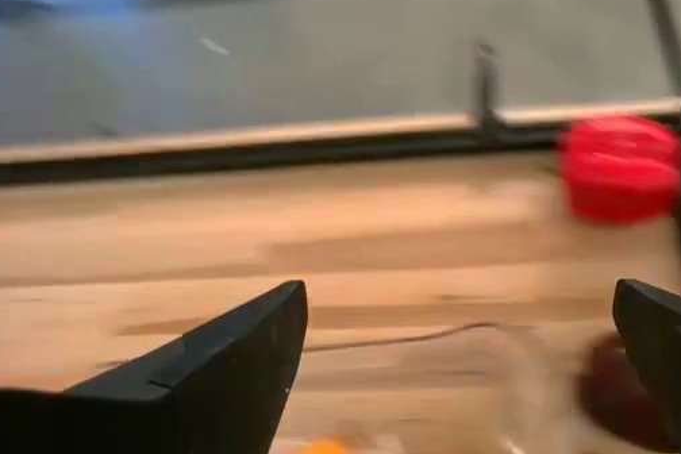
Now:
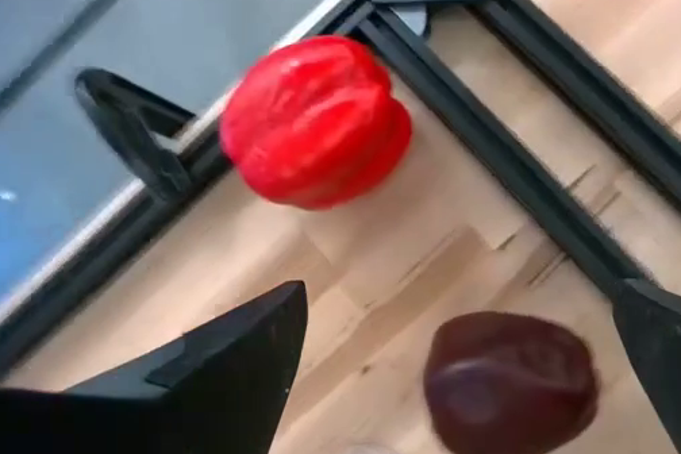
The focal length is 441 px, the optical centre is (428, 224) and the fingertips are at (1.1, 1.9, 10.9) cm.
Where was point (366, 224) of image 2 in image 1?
[582, 245]
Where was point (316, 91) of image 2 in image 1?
[642, 151]
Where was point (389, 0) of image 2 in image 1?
out of view
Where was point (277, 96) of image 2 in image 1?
[619, 138]
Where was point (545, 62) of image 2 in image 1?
out of view
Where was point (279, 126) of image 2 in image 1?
[610, 153]
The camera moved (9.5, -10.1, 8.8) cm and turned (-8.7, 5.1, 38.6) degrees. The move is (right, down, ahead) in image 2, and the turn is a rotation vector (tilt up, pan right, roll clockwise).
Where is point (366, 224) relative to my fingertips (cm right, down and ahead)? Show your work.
Same point in image 1: (582, 245)
Lens distortion: small
With the camera's turn undone = (582, 245) rotated by (8.7, -5.1, -38.6) degrees = (503, 95)
Shift in x = 503 - 366 = 137 px
Pixels from centre = 503 - 428 = 75 px
Depth = (focal length × move right - pixels from centre × move ahead) / shift = (441 × 9.5 - 75 × 8.8) / 137 = (4189.5 - 660) / 137 = 3529.5 / 137 = 25.8 cm
Right of the camera = (x - centre x) × depth / focal length = (366 - 428) × 25.8 / 441 = -3.6 cm
Down from the camera = (y - centre y) × depth / focal length = (224 - 224) × 25.8 / 441 = 0.0 cm
From the fingertips = (right, down, depth) - fingertips = (-3.6, 0.0, 25.8) - (1.1, 1.9, 10.9) = (-4.7, -1.9, 14.9) cm
If I closed now, would that point be between the fingertips? no
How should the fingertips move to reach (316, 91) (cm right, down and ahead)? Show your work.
Same point in image 1: (642, 151)
Lens distortion: small
With the camera's turn undone = (642, 151) rotated by (8.7, -5.1, -38.6) degrees = (494, -22)
Shift in x = 494 - 316 = 178 px
Pixels from centre = 494 - 428 = 66 px
Depth = (focal length × move right - pixels from centre × move ahead) / shift = (441 × 9.5 - 66 × 8.8) / 178 = (4189.5 - 580.8) / 178 = 3608.7 / 178 = 20.3 cm
Right of the camera = (x - centre x) × depth / focal length = (316 - 428) × 20.3 / 441 = -5.2 cm
Down from the camera = (y - centre y) × depth / focal length = (91 - 224) × 20.3 / 441 = -6.1 cm
From the fingertips = (right, down, depth) - fingertips = (-5.2, -6.1, 20.3) - (1.1, 1.9, 10.9) = (-6.3, -8.0, 9.4) cm
If I closed now, would that point be between the fingertips? no
